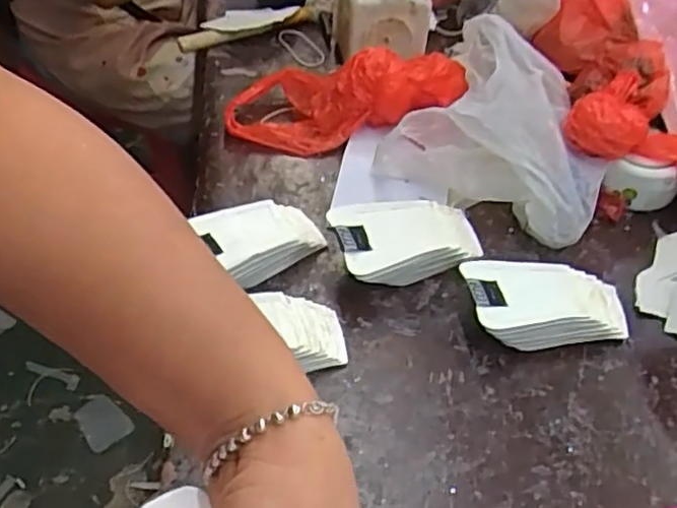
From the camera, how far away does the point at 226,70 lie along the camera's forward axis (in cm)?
95.0

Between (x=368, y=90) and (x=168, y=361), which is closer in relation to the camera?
(x=168, y=361)

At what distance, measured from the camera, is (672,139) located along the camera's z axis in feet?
2.395

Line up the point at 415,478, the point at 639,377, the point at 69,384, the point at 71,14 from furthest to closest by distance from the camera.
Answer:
the point at 69,384
the point at 71,14
the point at 639,377
the point at 415,478

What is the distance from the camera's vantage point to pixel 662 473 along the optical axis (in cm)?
56.6

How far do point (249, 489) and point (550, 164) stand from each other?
55.8 centimetres

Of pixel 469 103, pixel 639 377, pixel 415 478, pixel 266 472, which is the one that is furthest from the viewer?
pixel 469 103

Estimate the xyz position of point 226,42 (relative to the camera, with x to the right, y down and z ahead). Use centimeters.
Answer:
(-16.1, -30.6, 98.5)

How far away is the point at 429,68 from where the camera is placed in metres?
0.824

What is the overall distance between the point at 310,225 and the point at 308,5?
460 millimetres

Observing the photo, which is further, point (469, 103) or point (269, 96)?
point (269, 96)

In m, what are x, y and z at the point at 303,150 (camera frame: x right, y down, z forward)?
(-0.042, -0.126, 0.833)

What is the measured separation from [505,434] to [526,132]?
0.978 ft

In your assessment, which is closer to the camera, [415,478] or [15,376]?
[415,478]

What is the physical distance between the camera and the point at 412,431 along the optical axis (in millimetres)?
582

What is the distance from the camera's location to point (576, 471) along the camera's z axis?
564 mm

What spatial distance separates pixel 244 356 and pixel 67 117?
5.41 inches

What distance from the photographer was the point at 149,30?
49.16 inches

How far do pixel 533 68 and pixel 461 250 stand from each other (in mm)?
241

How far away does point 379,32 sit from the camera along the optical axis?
0.889m

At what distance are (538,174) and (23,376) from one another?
119.9cm

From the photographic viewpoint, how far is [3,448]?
1336 mm

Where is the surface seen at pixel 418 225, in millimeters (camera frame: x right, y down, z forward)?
(81, -29, 688)
